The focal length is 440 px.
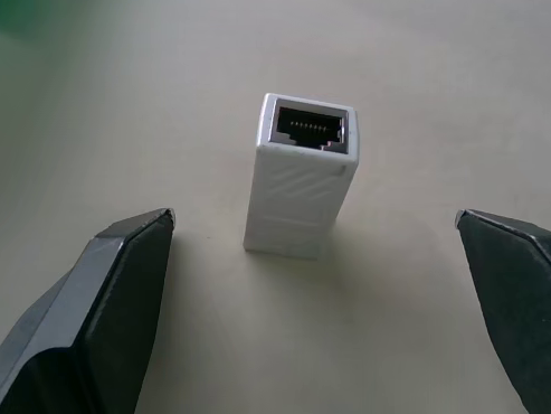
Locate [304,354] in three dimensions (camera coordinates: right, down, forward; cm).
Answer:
(0.6, 3.2, 9.5)

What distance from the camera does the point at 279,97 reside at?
0.092m

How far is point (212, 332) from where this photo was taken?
0.313 ft

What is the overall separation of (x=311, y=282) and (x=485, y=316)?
1.50 inches

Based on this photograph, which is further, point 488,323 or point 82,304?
point 488,323

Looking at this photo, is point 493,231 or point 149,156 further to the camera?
point 149,156

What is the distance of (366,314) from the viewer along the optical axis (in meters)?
0.101

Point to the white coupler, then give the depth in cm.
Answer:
(303, 171), 8.7 cm

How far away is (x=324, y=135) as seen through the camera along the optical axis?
0.302 feet

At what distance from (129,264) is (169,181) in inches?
1.77

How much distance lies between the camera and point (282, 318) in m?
0.099

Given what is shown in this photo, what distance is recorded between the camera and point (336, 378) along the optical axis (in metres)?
0.092

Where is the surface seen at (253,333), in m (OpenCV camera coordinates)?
(-0.005, 0.028, 0.096)

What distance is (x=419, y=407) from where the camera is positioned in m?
0.090

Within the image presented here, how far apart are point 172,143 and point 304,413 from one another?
0.076 meters

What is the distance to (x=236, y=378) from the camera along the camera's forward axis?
0.090 metres
